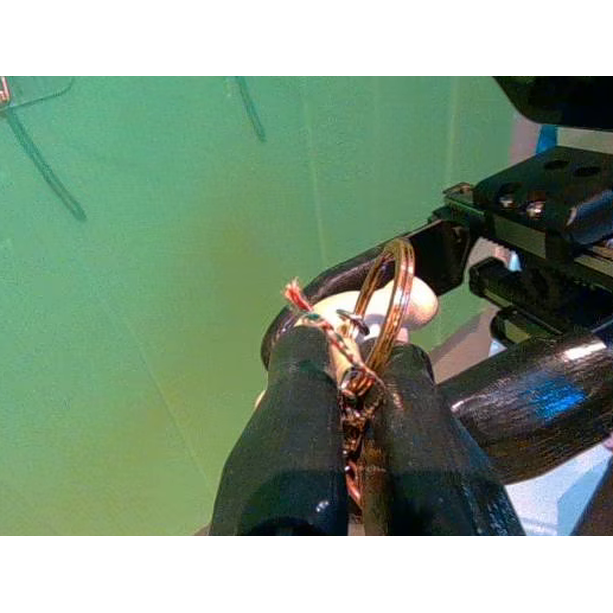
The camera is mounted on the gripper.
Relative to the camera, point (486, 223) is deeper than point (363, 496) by 58 millimetres.
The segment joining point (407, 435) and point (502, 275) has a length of 94 millimetres.
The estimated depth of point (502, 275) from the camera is 146 millimetres.
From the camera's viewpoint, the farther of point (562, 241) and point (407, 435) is point (562, 241).
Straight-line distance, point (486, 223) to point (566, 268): 27 millimetres.
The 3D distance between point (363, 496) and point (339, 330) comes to 33 millimetres.
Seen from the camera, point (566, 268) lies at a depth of 115 millimetres.
